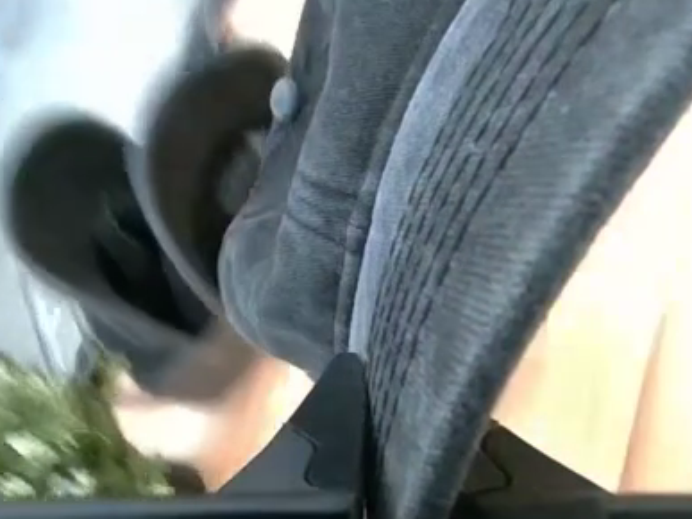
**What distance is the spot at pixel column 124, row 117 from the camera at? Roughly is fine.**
roughly 1.96 metres

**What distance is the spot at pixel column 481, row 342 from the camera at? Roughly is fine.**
roughly 0.06 metres

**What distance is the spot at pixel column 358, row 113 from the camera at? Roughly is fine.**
roughly 0.12 metres

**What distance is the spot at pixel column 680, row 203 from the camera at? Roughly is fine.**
roughly 0.32 metres

